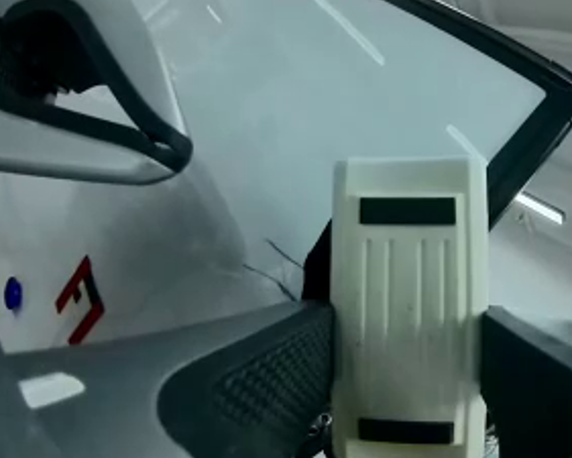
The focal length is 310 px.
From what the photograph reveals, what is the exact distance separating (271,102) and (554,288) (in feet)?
14.146

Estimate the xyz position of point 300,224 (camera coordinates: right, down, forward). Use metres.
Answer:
(0.007, -0.002, 0.157)

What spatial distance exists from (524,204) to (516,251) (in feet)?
3.564

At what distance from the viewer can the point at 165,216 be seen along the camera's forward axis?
198mm

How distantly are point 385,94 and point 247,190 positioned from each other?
0.305ft

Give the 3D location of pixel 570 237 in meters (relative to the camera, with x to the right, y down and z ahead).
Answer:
(3.303, 0.288, 2.672)

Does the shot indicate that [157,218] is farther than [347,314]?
Yes

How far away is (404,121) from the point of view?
0.459 feet

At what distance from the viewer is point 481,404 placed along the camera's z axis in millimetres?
79

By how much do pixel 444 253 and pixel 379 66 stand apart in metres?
0.126

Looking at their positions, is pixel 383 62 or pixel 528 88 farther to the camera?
pixel 383 62

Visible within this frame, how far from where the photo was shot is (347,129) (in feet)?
0.500

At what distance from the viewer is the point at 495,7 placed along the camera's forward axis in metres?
1.671

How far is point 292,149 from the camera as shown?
6.44 inches

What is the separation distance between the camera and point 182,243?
18.8 centimetres

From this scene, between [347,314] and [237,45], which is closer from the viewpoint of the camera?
[347,314]

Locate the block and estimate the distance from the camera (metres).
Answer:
[410,312], 0.087 metres

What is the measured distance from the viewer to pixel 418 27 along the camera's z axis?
0.494ft
